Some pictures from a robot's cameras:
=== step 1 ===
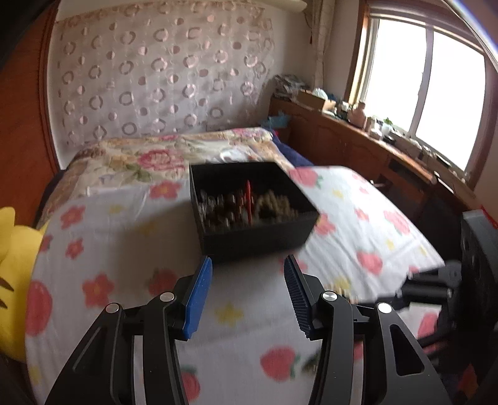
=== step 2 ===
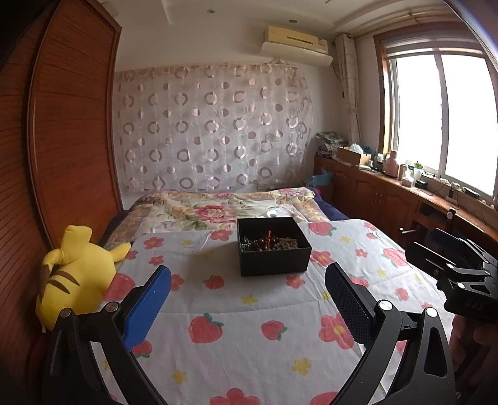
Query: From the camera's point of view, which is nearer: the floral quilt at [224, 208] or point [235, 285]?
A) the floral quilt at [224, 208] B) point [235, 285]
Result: B)
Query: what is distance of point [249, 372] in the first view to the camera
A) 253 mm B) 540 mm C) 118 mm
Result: C)
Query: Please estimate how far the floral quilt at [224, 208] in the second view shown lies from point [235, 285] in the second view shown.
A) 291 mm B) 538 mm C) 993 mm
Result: C)
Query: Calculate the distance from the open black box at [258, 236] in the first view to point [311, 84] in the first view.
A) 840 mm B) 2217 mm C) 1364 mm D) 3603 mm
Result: B)
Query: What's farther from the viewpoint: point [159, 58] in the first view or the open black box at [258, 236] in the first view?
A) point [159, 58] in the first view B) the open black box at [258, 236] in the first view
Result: A)
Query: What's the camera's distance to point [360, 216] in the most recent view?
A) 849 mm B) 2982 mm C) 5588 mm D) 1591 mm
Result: D)
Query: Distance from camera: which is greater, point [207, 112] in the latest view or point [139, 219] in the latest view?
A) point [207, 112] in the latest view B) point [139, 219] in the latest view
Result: A)
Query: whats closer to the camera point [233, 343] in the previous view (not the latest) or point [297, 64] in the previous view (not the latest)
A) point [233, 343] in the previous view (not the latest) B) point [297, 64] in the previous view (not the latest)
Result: A)
